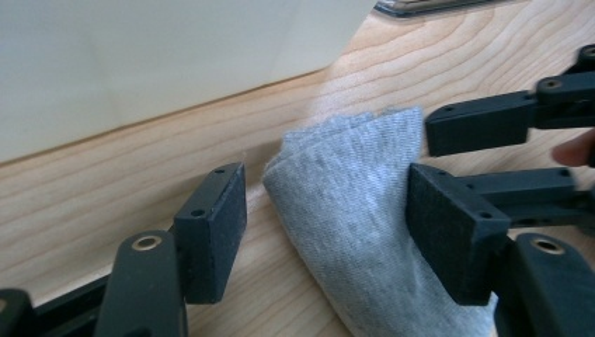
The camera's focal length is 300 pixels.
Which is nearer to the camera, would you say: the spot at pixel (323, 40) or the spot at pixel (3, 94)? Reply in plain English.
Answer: The nearer one is the spot at pixel (3, 94).
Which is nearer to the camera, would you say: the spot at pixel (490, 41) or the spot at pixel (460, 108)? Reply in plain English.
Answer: The nearer one is the spot at pixel (460, 108).
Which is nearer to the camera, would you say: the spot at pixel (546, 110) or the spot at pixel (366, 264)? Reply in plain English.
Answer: The nearer one is the spot at pixel (366, 264).
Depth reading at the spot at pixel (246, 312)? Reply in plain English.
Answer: It's about 9.7 cm away.
